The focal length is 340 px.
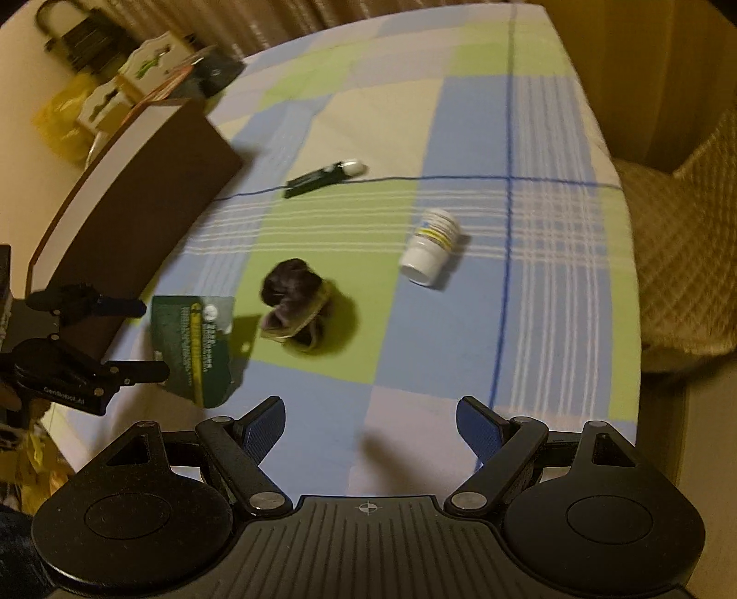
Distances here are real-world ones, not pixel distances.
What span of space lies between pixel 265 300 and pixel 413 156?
18.3 cm

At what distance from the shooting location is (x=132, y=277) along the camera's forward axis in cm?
34.2

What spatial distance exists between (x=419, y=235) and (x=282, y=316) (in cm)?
10.5

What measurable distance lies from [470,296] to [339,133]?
0.240 meters

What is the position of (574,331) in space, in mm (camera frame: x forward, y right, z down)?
(191, 131, 6)

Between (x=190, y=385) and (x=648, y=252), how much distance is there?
0.690 meters

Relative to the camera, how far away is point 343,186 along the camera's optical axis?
0.996 feet

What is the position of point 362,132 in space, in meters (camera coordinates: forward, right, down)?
(0.326, -0.004, -0.200)

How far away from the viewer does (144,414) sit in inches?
11.64

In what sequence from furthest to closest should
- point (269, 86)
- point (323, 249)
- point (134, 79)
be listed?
point (134, 79) > point (269, 86) > point (323, 249)

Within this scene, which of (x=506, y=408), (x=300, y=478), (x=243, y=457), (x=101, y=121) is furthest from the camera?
(x=101, y=121)

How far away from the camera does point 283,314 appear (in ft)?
0.718

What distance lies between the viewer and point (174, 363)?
269 millimetres

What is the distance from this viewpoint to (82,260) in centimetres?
27.8

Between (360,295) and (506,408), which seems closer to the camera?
(506,408)

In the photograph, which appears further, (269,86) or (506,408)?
(269,86)

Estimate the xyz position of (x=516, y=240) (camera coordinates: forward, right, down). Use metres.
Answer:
(0.226, 0.107, -0.058)

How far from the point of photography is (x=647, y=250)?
44.9 cm

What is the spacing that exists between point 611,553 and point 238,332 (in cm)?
29.0

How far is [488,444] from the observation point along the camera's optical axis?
0.100 metres

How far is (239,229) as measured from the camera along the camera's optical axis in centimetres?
33.4

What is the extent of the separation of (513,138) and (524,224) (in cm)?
9.9

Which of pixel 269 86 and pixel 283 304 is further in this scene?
pixel 269 86
